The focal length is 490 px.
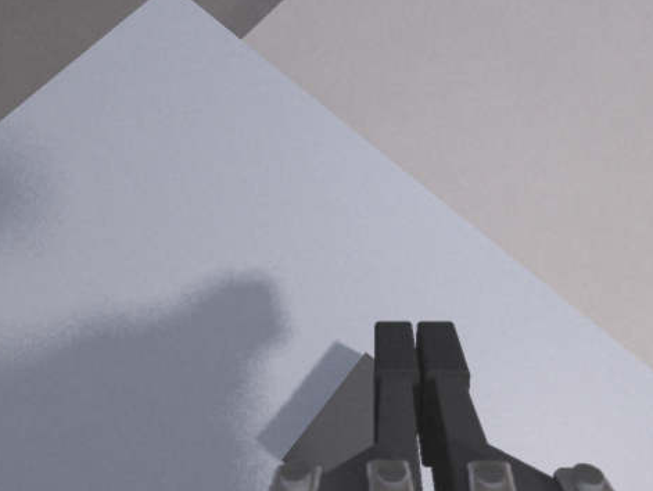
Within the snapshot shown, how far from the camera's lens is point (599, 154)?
27.2cm

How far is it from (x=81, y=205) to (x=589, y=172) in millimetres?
287

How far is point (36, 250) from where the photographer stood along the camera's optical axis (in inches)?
11.06

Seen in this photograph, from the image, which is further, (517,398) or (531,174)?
(531,174)

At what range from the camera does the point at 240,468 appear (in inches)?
9.50

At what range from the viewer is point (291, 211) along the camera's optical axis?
276 mm

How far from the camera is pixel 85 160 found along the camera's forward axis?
29.4 cm

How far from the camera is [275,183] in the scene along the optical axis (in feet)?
0.923

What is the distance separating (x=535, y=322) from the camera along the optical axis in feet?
0.816

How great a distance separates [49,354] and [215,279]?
0.298 ft

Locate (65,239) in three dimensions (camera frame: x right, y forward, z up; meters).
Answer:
(-0.141, 0.281, 0.003)

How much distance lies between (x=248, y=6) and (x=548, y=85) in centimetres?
114.4

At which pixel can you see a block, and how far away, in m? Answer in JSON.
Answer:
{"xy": [340, 422], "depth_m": 0.214}

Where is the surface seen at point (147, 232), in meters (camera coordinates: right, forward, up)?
(-0.097, 0.279, 0.007)

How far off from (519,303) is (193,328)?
0.172 meters

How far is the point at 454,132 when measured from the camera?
0.927 feet
